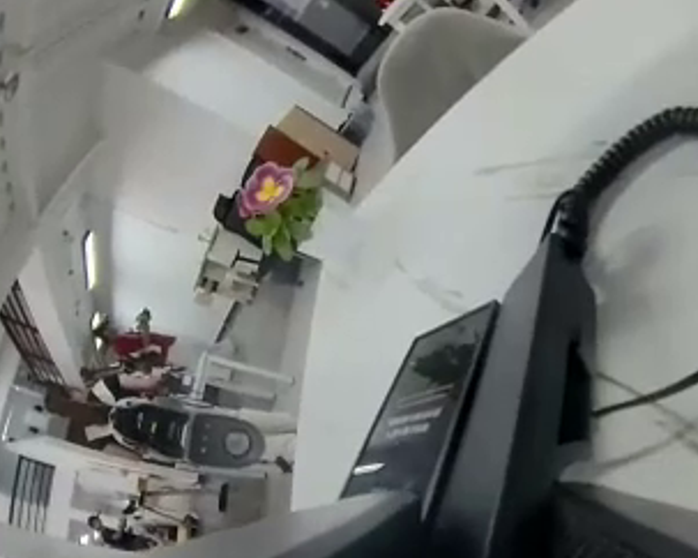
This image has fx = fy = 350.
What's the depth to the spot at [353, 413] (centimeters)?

31 centimeters

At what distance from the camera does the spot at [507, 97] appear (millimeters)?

289 millimeters

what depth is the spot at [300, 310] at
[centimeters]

355 centimeters

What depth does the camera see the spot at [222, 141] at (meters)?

3.71 meters

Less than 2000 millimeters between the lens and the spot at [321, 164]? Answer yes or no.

no

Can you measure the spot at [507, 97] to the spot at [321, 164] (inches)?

137 inches

